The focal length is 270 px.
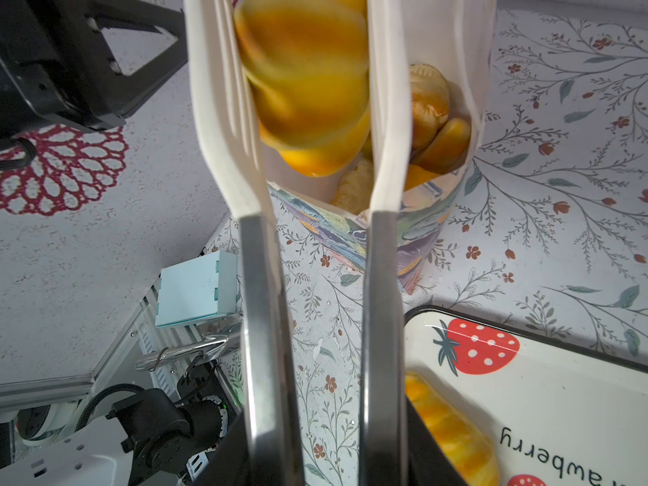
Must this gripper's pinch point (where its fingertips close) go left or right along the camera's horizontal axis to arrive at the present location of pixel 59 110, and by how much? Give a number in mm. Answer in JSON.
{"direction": "left", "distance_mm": 134}

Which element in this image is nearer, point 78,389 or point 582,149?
point 582,149

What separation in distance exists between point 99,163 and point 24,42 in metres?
0.370

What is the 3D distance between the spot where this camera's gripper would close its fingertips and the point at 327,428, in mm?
326

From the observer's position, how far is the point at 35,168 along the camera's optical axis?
1.255 feet

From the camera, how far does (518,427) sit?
10.92 inches

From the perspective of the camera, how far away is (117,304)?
577 millimetres

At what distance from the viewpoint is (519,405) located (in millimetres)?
281

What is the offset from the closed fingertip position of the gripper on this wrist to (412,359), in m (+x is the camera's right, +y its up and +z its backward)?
(0.108, -0.086, -0.241)

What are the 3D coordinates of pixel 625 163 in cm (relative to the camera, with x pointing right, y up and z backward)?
(33.5, 8.3, -29.2)

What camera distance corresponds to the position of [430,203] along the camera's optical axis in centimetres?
12.7

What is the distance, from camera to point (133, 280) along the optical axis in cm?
57.4

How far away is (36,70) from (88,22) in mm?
48

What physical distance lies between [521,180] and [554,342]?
0.180m

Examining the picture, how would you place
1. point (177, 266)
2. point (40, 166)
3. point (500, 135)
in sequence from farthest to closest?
point (177, 266), point (40, 166), point (500, 135)

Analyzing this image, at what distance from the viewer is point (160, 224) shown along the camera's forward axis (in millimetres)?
547

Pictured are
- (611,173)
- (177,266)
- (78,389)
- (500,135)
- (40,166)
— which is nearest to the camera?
(611,173)

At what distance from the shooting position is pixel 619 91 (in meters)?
0.310

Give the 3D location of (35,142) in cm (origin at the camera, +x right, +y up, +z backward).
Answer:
(-38.6, 12.6, -36.9)

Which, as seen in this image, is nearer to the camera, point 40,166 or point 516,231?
point 516,231

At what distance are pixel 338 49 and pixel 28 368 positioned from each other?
0.763 m

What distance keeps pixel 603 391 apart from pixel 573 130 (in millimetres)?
272

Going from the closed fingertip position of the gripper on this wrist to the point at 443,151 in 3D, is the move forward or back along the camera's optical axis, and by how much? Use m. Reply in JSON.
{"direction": "forward", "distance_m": 0.181}

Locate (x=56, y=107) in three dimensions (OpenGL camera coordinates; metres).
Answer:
(-0.132, 0.063, -0.136)

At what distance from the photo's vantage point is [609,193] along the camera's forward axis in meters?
0.291

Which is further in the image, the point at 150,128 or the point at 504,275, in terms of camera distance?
the point at 150,128

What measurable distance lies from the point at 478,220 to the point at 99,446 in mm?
486
